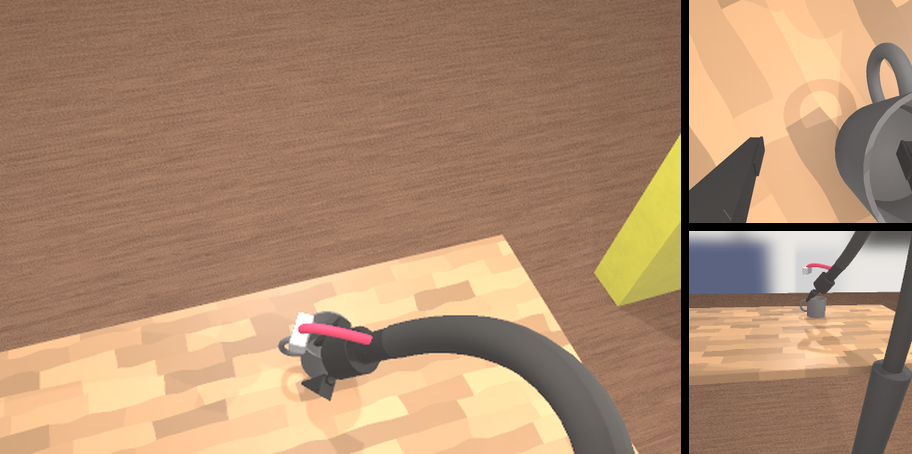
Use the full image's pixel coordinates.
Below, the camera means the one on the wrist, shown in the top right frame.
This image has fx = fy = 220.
Compute the depth of the mug located at (905, 124) in camera coordinates.
189 mm
The surface at (845, 193) — depth?
188 mm
From the surface at (845, 193), how far is the mug located at (905, 124)?
79 mm
How far from the surface at (774, 92) is the surface at (736, 39)?
58 mm
What depth does the camera see the surface at (774, 92) at?
193 mm
